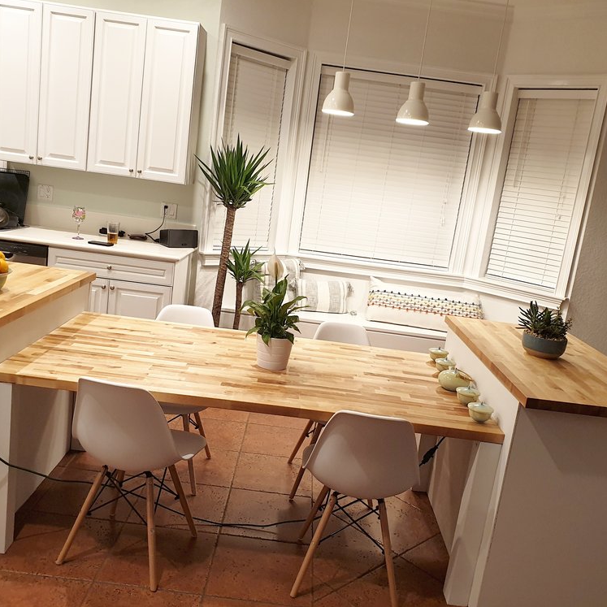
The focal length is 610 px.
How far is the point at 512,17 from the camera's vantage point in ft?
16.6

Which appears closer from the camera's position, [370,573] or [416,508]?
[370,573]

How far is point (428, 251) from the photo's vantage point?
18.6ft

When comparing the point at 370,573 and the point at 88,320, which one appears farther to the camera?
the point at 88,320

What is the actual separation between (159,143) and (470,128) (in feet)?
7.80

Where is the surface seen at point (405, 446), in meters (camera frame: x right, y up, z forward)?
(0.37, -0.52, 2.20)

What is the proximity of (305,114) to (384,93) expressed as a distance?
74 cm

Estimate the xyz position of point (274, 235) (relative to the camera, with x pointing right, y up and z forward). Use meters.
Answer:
(-0.26, 0.61, 5.49)

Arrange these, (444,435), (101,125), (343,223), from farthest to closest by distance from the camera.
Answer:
(343,223) → (101,125) → (444,435)

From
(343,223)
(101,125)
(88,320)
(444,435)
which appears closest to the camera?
(444,435)

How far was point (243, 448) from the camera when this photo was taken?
3.62m

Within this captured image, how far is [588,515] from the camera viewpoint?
230 cm

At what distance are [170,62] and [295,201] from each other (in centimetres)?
158

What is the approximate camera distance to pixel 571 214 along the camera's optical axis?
4.94m

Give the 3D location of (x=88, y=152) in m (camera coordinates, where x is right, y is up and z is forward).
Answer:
(-1.64, 1.15, 4.66)

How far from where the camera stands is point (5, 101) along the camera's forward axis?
4580 mm

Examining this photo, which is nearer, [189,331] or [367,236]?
[189,331]

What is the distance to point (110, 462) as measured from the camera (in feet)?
7.53

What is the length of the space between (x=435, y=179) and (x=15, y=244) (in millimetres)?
3518

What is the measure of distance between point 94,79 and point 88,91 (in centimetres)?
10

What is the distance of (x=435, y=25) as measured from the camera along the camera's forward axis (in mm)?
5128

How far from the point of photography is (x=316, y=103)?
5274 millimetres

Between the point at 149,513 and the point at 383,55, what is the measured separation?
4.25 metres
